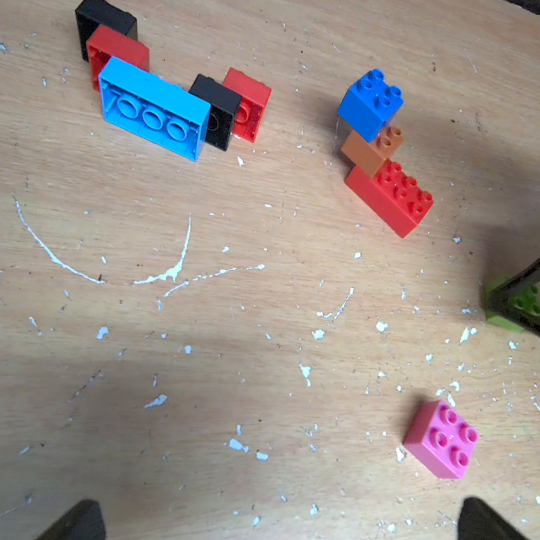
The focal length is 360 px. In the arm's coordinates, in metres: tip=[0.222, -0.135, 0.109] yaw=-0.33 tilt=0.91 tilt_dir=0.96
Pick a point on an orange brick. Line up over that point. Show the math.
Orange brick: at (366, 153)
Spot straight below the gripper: (202, 494)
Gap right in the picture ≈ 0.097 m
Gap up in the picture ≈ 0.209 m
Picture right, in the arm's axes = (cos(yaw), sin(yaw)) = (cos(-0.33), sin(-0.33)) = (0.946, -0.324)
Picture up, in the arm's axes = (-sin(yaw), cos(yaw)) = (0.324, 0.946)
Move = gap right × picture right + gap up × picture up = 0.097 × (0.946, -0.324) + 0.209 × (0.324, 0.946) = (0.159, 0.166) m
New position = tip + move = (0.222, -0.135) + (0.159, 0.166) = (0.381, 0.031) m
Length of the move = √(0.159² + 0.166²) = 0.230 m
Lined up already (within 0.02 m)? 0.230 ≥ 0.02, so no
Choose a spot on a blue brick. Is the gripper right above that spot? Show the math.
Blue brick: at (146, 105)
Spot straight below the gripper: (202, 494)
Gap right in the picture ≈ -0.055 m
Gap up in the picture ≈ 0.212 m
Picture right, in the arm's axes = (cos(yaw), sin(yaw)) = (cos(-0.33), sin(-0.33)) = (0.946, -0.324)
Picture up, in the arm's axes = (-sin(yaw), cos(yaw)) = (0.324, 0.946)
Move = gap right × picture right + gap up × picture up = -0.055 × (0.946, -0.324) + 0.212 × (0.324, 0.946) = (0.017, 0.218) m
New position = tip + move = (0.222, -0.135) + (0.017, 0.218) = (0.239, 0.083) m
Length of the move = √(0.017² + 0.218²) = 0.219 m
Lined up (within 0.02 m)? 0.219 ≥ 0.02, so no
